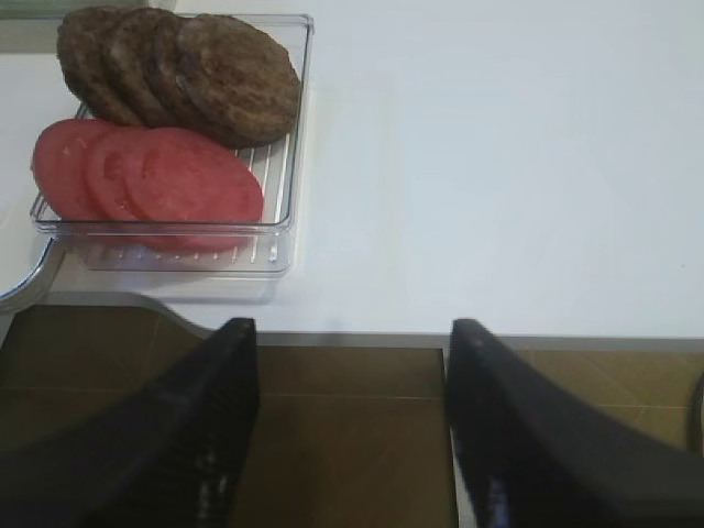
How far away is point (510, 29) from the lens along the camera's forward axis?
1.490 feet

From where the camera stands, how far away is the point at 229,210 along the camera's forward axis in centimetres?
31.4

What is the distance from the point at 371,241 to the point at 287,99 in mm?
119

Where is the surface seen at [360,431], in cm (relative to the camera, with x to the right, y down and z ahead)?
(1.1, 40.2, 117.6)

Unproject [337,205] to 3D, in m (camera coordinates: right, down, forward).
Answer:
(-0.012, -0.027, 0.344)

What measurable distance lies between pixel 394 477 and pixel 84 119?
1.01 m

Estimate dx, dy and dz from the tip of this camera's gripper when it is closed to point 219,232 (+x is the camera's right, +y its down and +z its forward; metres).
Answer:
(-0.070, -0.041, 0.157)

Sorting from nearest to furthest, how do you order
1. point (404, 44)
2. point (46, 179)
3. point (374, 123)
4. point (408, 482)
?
1. point (46, 179)
2. point (374, 123)
3. point (404, 44)
4. point (408, 482)

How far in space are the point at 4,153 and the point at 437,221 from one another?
11.59 inches

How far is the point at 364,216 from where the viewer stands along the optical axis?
339 mm

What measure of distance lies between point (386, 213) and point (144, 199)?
0.466 feet

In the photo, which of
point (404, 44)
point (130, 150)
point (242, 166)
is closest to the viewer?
point (130, 150)

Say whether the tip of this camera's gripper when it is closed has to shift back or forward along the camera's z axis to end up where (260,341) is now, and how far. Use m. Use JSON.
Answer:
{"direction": "forward", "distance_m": 0.176}

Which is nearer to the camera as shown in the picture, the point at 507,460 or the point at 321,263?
the point at 507,460

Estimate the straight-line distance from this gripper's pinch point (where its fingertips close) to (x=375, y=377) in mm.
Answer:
1161

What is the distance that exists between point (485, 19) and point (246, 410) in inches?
17.35

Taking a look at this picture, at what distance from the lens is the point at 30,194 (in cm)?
34.6

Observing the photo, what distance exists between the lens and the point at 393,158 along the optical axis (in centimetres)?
36.7

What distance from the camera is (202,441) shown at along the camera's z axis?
0.08 metres

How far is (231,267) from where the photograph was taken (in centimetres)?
31.0

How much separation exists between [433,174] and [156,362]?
1053 millimetres

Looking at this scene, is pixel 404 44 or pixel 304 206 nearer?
pixel 304 206

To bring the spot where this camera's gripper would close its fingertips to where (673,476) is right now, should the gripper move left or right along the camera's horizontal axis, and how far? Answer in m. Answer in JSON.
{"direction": "right", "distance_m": 0.034}

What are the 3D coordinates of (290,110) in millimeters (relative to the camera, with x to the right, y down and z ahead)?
(-44, -93, 365)

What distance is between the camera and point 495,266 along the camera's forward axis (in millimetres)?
316

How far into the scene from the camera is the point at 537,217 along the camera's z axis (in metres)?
0.34
